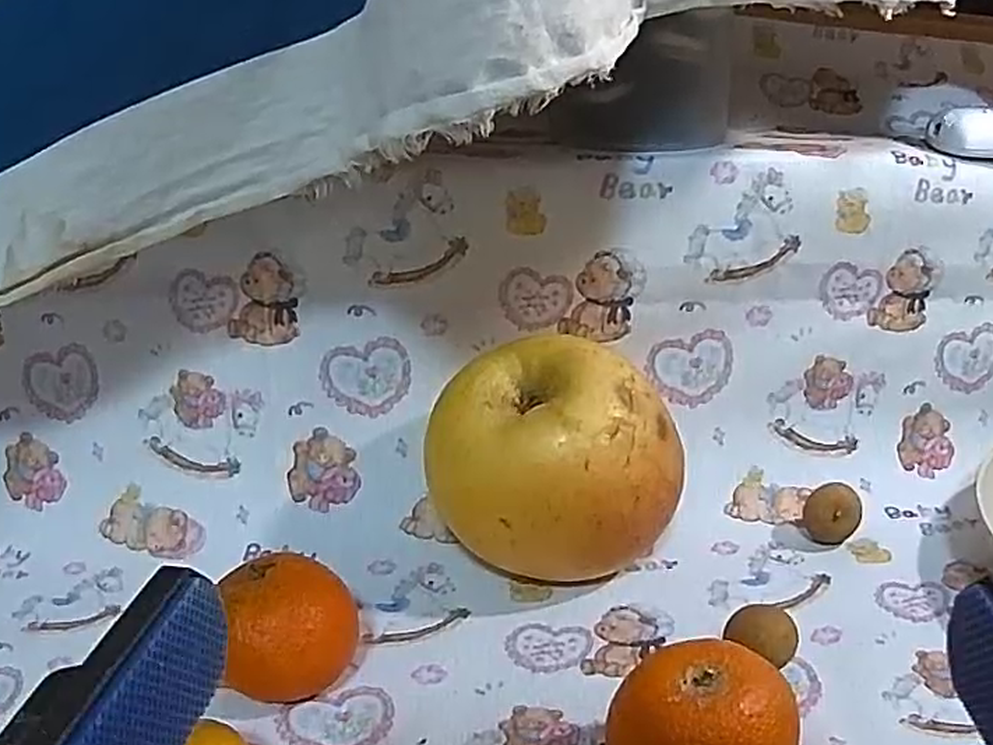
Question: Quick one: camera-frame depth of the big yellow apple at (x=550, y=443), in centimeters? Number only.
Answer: 26.8

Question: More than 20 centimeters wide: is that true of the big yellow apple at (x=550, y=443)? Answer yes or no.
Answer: No

